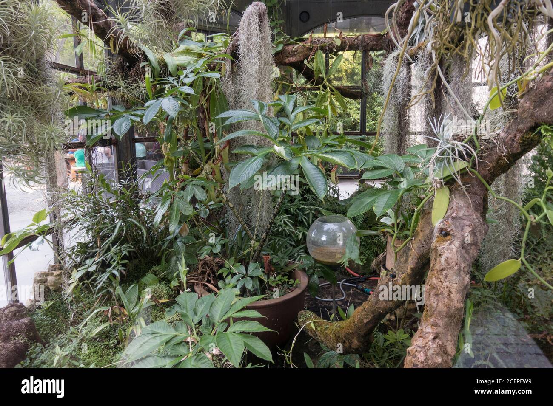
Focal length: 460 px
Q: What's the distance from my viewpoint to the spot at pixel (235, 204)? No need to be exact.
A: The spot at pixel (235, 204) sits about 117in away.
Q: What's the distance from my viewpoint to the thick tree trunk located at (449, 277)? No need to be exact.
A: The thick tree trunk located at (449, 277) sits about 59in away.
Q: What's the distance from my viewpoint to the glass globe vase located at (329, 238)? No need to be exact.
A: The glass globe vase located at (329, 238) sits about 91in away.
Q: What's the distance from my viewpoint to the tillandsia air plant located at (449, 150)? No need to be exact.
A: The tillandsia air plant located at (449, 150) sits about 64in away.
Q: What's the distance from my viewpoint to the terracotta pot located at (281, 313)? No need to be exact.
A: The terracotta pot located at (281, 313) sits about 94in away.
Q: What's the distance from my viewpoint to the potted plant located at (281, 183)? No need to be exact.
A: The potted plant located at (281, 183) sits about 90in away.
